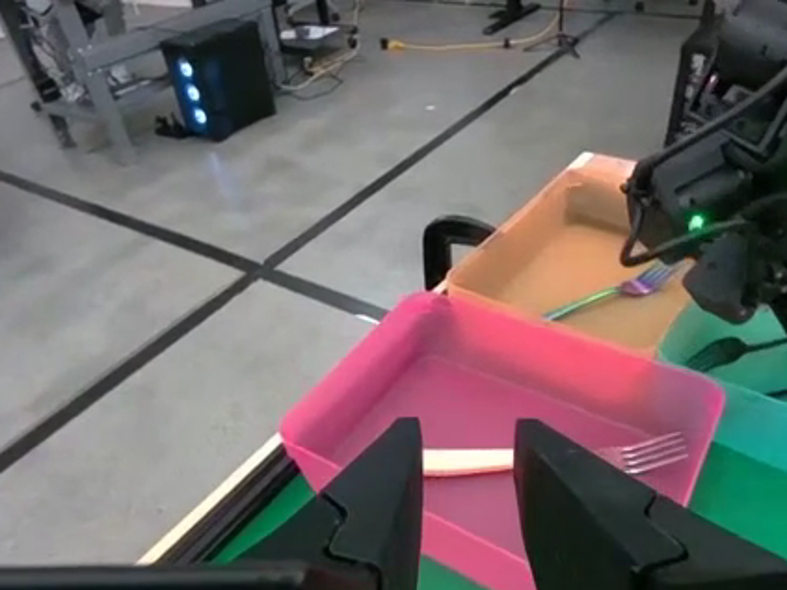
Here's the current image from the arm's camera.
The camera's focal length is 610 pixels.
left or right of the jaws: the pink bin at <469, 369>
Right
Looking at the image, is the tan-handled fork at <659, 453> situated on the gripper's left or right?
Right
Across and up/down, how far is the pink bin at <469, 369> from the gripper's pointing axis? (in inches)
Right by 1.5 in, down by 5.8 in
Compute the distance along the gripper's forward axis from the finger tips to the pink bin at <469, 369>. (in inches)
15.4 in
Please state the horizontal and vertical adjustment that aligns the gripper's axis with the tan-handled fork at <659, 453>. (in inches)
Right by 6.6 in, down by 6.7 in
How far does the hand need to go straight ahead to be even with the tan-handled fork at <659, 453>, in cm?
28.6 cm
